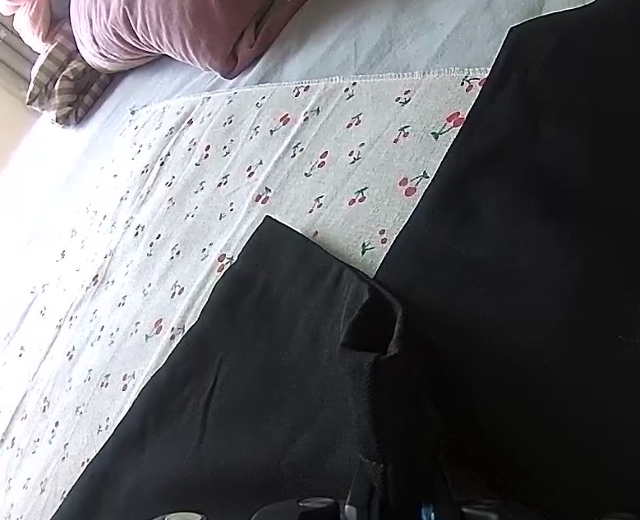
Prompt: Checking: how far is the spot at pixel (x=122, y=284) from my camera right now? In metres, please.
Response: 0.43 m

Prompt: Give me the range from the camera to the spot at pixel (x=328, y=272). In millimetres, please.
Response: 256 mm

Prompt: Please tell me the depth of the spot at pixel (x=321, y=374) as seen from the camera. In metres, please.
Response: 0.23 m

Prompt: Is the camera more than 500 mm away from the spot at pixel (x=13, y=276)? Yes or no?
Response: yes

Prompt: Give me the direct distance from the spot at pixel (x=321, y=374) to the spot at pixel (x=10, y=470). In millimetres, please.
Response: 334 mm

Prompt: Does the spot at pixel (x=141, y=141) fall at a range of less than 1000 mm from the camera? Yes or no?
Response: yes

